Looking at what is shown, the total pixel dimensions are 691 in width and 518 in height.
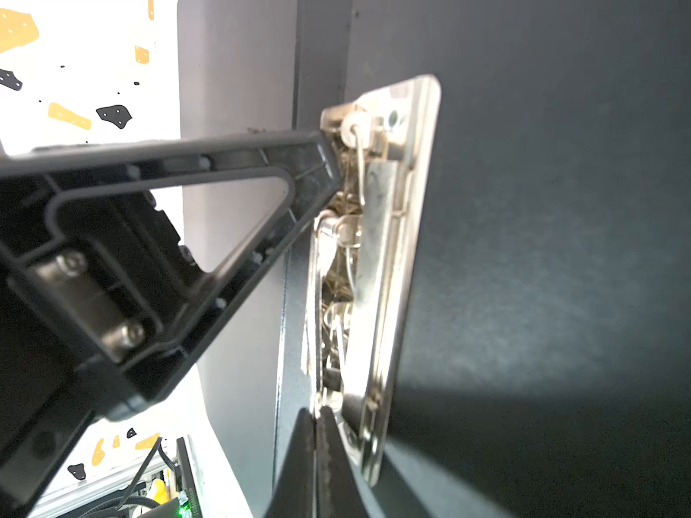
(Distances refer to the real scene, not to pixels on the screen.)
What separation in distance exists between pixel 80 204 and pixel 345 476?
0.282ft

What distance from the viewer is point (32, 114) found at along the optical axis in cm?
35.6

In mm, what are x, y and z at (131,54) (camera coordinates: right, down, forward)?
(-320, -286, 399)

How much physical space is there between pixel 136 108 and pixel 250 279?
510mm

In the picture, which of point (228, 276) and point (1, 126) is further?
point (1, 126)

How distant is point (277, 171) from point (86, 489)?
0.864 m

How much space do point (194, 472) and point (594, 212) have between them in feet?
1.463

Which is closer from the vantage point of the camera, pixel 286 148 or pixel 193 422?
pixel 286 148

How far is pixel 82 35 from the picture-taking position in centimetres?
36.1

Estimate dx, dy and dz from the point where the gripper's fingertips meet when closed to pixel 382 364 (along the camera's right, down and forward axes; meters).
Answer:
(0.021, -0.022, -0.011)

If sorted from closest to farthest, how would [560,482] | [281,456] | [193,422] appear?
[560,482] < [281,456] < [193,422]

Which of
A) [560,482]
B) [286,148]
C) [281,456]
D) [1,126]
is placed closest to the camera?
[560,482]

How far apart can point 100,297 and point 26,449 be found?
0.109 feet

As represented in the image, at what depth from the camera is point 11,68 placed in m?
0.331

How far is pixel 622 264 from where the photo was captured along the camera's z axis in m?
0.043

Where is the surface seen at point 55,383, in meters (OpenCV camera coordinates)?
(-0.072, 0.029, 0.065)

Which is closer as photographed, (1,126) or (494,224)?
(494,224)

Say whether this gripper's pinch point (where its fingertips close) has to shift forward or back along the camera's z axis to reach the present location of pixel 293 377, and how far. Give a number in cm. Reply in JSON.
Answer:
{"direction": "forward", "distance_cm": 3.4}

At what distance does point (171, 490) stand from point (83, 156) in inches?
20.53

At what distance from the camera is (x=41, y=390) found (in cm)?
6.2

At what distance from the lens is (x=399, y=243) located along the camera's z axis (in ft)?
0.255

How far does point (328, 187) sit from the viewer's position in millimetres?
81

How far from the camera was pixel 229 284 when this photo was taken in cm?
8.1

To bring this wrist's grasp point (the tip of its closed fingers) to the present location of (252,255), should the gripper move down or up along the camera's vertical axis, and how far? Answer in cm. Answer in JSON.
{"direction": "up", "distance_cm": 5.1}

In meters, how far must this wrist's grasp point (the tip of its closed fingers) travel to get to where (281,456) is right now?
0.066

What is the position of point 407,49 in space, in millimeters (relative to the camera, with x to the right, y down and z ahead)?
(14, -46, 69)

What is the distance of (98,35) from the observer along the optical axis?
0.370 metres
